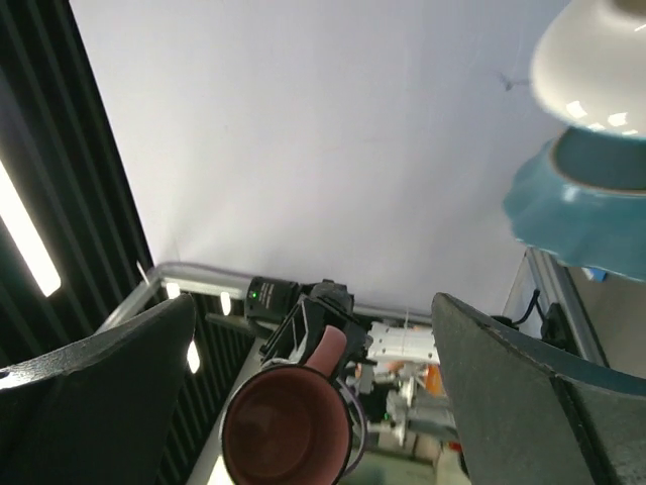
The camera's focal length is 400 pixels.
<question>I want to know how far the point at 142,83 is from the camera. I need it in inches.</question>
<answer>The depth is 31.9 in.</answer>
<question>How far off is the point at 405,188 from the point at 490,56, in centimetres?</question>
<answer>About 27.5 cm apart.</answer>
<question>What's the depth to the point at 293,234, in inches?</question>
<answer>37.1 in or so.</answer>
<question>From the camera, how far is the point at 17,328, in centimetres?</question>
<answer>Estimated at 208.1 cm.</answer>
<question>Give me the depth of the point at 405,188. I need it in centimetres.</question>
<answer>It's about 80.3 cm away.</answer>
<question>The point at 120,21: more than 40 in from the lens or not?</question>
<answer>No</answer>
